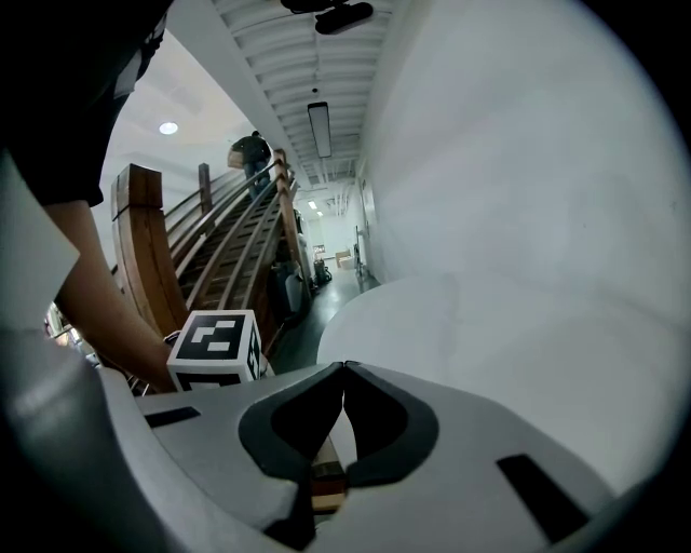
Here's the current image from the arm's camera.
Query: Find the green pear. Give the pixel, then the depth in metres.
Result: Not in the image.
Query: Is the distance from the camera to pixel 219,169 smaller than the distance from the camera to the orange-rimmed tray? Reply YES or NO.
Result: Not visible.
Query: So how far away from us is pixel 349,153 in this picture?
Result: 2.70 meters.
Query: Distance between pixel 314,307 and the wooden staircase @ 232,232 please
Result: 1.69 meters.
